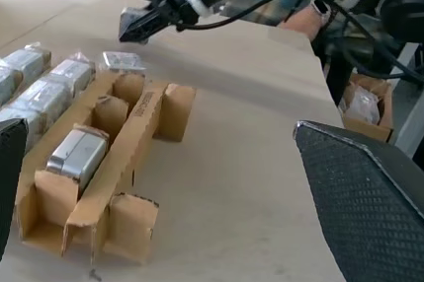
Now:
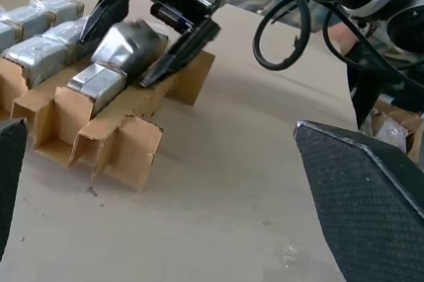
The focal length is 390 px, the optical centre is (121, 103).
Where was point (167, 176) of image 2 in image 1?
[168, 236]
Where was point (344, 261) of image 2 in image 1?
on the gripper
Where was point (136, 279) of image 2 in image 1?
out of view
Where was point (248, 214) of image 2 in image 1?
[259, 264]
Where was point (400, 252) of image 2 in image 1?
on the gripper
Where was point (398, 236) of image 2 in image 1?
on the gripper
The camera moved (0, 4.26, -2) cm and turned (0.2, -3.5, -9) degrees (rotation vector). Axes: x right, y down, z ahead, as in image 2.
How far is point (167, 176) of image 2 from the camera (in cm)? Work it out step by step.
Match in image 1: (168, 236)
Lens distortion: small
Without the rotation = (168, 236) rotated by (-0.2, 3.5, 9) degrees = (171, 246)
Parallax in y = 246 - 176 = 70 px
Pixels from centre = 246 - 103 = 143 px
Depth = (focal length * move down - pixels from centre * move ahead) / parallax = (390 * 4.26 - 143 * (-2)) / 70 = (1661.4 - (-286)) / 70 = 1947.4 / 70 = 27.8 cm
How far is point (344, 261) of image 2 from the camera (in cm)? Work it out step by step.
Match in image 1: it moves with the camera, so can't triangulate
Estimated depth: about 8.0 cm
